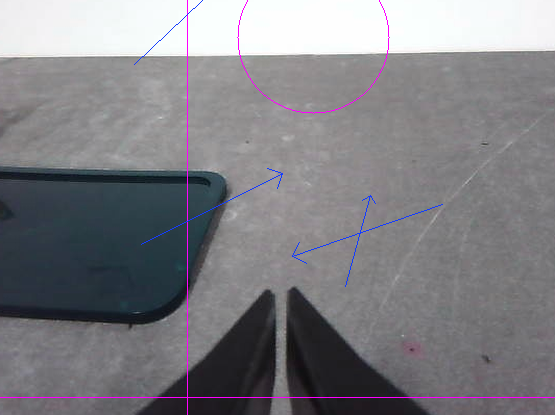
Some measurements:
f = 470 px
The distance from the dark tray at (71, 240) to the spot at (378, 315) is 0.221 m.
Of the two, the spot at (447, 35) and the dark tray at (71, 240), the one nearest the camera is the dark tray at (71, 240).
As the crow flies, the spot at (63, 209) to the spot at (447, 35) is 0.552 m.
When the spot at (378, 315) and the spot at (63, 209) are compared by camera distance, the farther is the spot at (63, 209).
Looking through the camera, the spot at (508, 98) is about 0.530 m away.
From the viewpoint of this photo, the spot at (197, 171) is 0.412 m away.
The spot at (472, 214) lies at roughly 0.352 m from the camera.
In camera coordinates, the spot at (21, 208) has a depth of 0.381 m.
